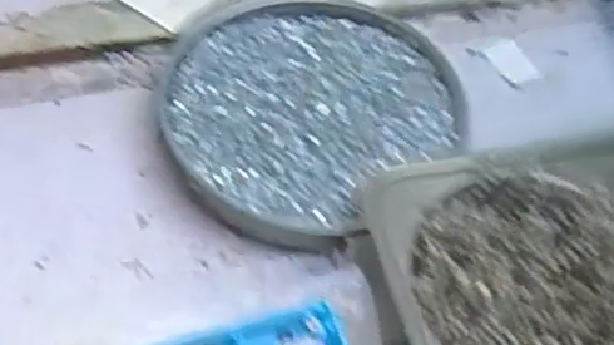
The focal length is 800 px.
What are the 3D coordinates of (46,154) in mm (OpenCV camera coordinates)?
(-119, -8, 359)

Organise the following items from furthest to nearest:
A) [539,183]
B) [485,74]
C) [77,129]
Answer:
1. [485,74]
2. [77,129]
3. [539,183]

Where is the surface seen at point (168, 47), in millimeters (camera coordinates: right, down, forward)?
(-70, -63, 401)

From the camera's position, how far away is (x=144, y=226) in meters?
0.346

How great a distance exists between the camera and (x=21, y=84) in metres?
0.382

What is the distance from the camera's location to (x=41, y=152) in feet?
1.184

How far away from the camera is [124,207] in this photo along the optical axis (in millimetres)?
351

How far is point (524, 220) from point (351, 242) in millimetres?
69

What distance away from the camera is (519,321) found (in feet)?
0.960

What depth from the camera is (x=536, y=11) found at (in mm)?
456

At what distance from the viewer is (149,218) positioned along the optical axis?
348mm

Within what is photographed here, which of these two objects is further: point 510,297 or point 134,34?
point 134,34

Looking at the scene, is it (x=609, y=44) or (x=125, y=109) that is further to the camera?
(x=609, y=44)

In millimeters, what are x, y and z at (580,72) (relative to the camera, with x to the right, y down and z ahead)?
(145, -53, 438)

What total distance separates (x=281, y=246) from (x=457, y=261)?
0.257 feet

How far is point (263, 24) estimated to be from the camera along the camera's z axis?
1.316 feet

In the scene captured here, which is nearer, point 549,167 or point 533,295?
point 533,295

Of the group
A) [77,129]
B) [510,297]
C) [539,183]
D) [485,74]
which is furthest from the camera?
[485,74]

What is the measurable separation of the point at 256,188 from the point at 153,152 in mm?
52

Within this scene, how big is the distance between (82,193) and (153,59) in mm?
84

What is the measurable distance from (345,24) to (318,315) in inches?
7.02

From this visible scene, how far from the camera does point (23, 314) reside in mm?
328

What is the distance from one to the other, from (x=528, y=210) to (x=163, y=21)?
7.93 inches
